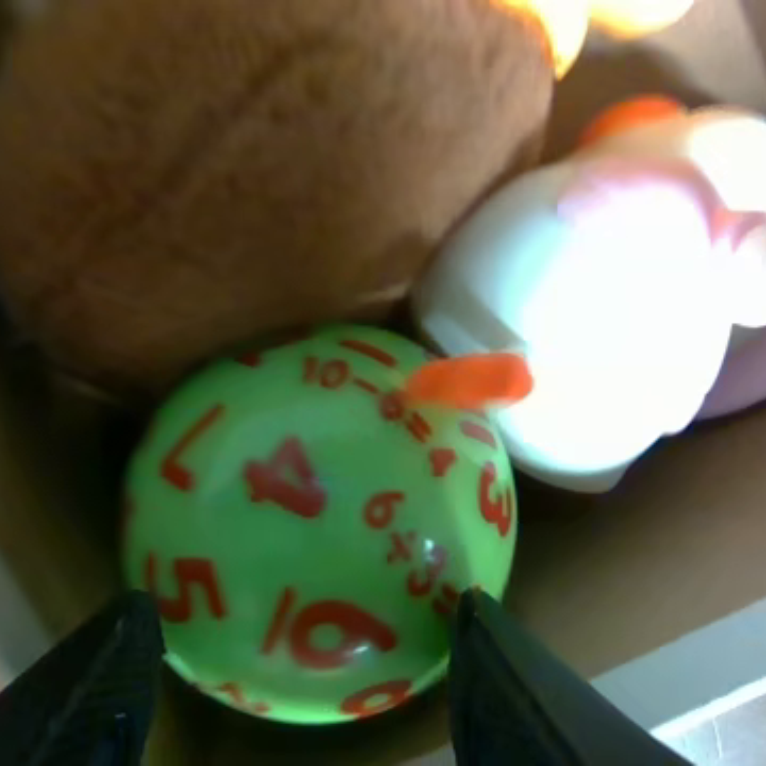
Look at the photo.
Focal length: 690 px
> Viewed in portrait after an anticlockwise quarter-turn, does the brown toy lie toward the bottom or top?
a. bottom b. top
a. bottom
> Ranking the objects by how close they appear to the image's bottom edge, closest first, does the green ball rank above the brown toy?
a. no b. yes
b. yes
